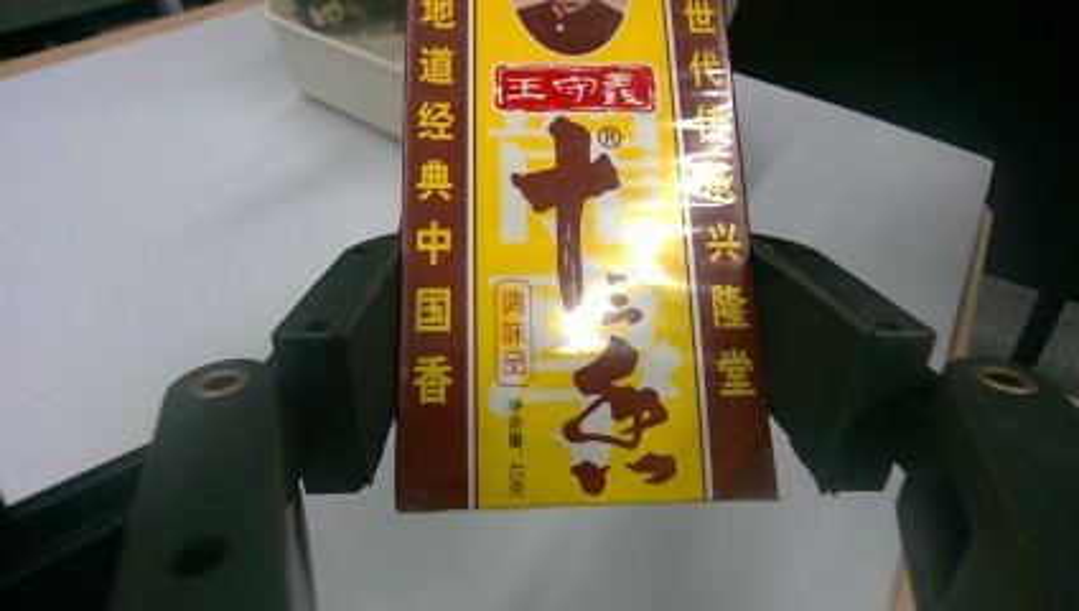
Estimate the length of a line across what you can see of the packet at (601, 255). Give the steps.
Actual size ≈ 5.0 cm
Endpoints: (403, 255), (749, 255)
Size in pixels = 749 - 403 = 346 px
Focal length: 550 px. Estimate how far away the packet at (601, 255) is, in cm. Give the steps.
Depth = focal length · actual size / size in pixels = 550 · 5.0 / 346 = 7.9 cm
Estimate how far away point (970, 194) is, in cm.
31.6
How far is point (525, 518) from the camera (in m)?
0.17
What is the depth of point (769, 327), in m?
0.08
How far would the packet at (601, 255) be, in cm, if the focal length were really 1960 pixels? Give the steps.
Depth = focal length · actual size / size in pixels = 1960 · 5.0 / 346 = 28.3 cm
